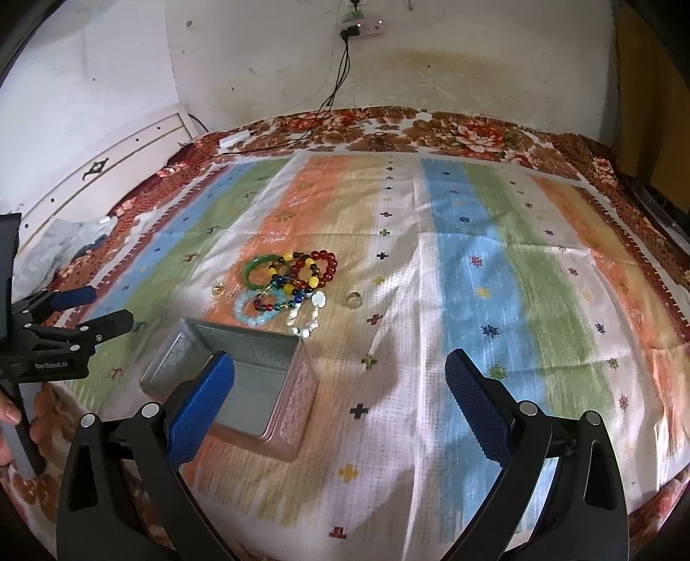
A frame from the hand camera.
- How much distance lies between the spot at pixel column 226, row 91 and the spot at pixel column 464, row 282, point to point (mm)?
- Around 1318mm.
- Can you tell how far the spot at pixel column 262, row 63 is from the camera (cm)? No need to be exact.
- Looks like 82cm.
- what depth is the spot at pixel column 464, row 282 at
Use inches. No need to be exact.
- Roughly 13in from the viewpoint.
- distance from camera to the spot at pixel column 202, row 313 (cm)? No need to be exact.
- Somewhere near 33cm.
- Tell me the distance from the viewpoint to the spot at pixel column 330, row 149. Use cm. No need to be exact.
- Looks like 77cm.
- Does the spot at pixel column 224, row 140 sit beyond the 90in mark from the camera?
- No
